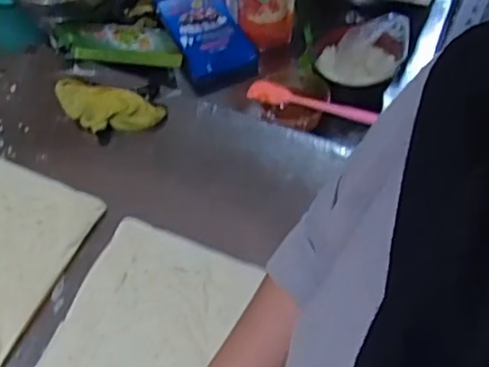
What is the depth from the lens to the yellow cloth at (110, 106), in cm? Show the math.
Edge pixels: (54, 93), (166, 117)
Actual span across the view ~ 16.5 cm
Span in pixels = sqrt((166 - 54)**2 + (117 - 93)**2) = 115 px
Focal length ~ 610 px
Distance from the camera = focal length * actual span / span in pixels = 610 * 16.5 / 115 = 87.5 cm
